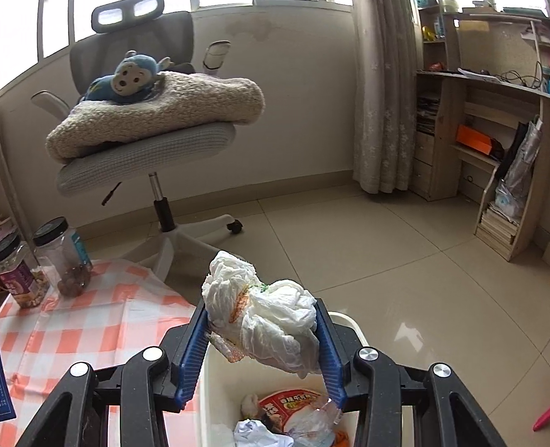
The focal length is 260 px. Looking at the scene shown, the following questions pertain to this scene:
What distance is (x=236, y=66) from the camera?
1.073 metres

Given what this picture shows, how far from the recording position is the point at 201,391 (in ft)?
0.833

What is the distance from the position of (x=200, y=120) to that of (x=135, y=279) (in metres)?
0.377

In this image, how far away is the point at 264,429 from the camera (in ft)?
0.917

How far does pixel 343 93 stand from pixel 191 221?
42.28 inches

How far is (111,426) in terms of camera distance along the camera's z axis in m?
0.193

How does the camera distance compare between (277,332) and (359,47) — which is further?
(359,47)

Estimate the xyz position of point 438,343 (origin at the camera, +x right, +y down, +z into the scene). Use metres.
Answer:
(0.447, 0.312, 0.530)

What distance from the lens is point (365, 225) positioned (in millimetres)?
1074

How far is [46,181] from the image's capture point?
3.200 ft

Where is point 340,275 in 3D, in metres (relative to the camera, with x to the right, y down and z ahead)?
(0.216, 0.170, 0.815)

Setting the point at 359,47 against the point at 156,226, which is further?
the point at 156,226

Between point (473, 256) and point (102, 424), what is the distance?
1163mm

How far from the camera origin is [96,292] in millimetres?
423

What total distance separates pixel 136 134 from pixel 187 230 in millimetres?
458

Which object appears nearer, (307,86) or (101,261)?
(101,261)

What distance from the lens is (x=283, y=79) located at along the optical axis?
1157 mm
